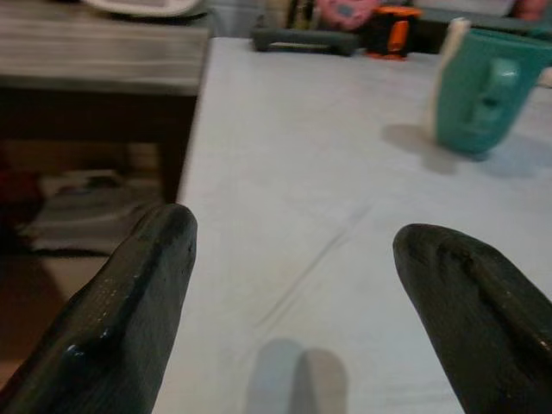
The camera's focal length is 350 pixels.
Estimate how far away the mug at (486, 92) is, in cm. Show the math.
Physical size ~ 7.1 cm
Edges: (437, 80), (524, 102)
Size in pixels = sqrt((524 - 437)**2 + (102 - 80)**2) = 90 px
Distance from the camera = focal length * physical size / size in pixels = 350 * 7.1 / 90 = 27.6 cm
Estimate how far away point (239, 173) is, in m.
0.261
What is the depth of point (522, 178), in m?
0.301
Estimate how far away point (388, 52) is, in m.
0.657
